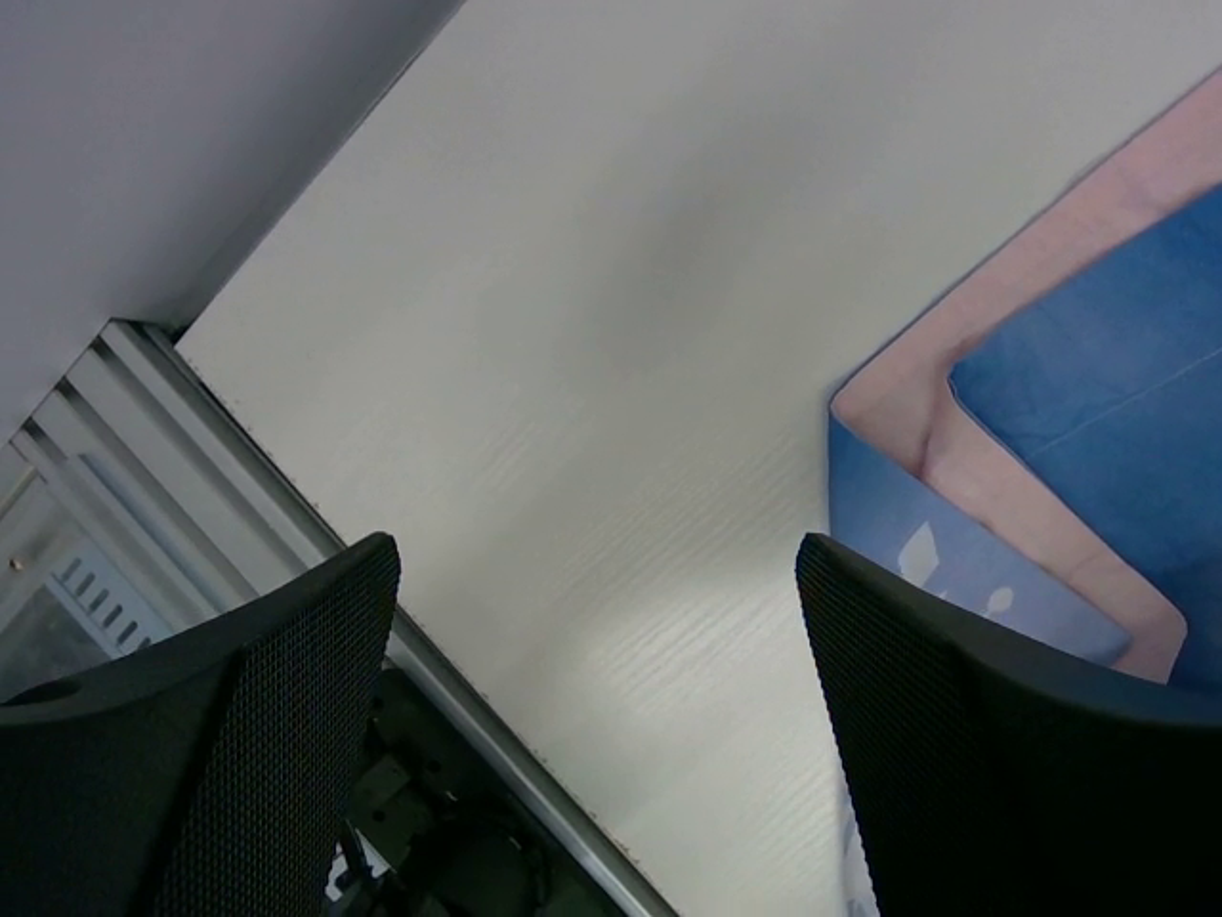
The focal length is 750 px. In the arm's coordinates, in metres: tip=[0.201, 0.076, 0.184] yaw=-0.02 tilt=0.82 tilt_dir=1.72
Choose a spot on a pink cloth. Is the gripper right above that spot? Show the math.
Pink cloth: at (898, 405)
Where the gripper would land: (672, 474)
Gap right in the picture: about 0.090 m
Gap up in the picture: about 0.029 m
Picture right, in the arm's axes = (cos(yaw), sin(yaw)) = (cos(-0.02), sin(-0.02)) = (1.000, -0.020)
Picture up, in the arm's axes = (-sin(yaw), cos(yaw)) = (0.020, 1.000)
Move = gap right * picture right + gap up * picture up = 0.090 * (1.000, -0.020) + 0.029 * (0.020, 1.000) = (0.091, 0.027) m
Goal = tip + move = (0.201, 0.076) + (0.091, 0.027) = (0.292, 0.103) m
Distance to move = sqrt(0.091^2 + 0.027^2) = 0.095 m
Lined up (within 0.02 m)? 0.095 >= 0.02, so no
